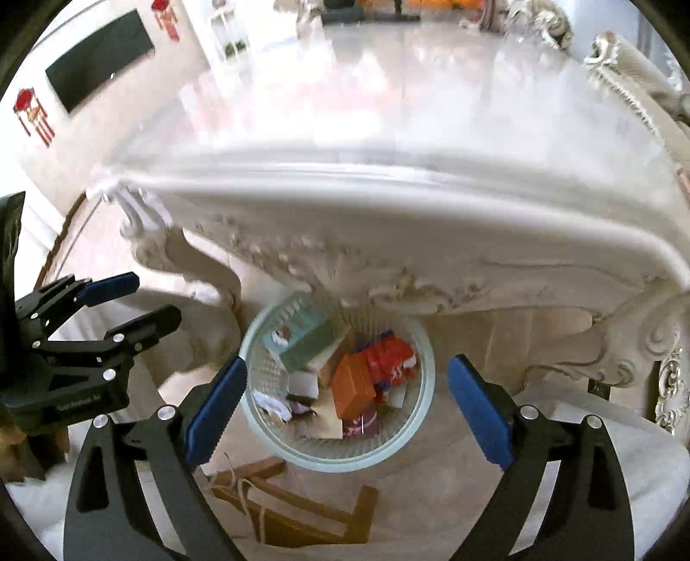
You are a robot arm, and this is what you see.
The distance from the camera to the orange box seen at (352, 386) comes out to 0.317 meters.
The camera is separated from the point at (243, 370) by 0.105 meters.
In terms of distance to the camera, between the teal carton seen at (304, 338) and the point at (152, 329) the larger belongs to the teal carton seen at (304, 338).
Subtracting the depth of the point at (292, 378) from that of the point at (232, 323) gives 0.209 meters.
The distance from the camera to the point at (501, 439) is 0.062 meters.
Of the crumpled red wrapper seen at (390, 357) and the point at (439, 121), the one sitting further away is the crumpled red wrapper seen at (390, 357).
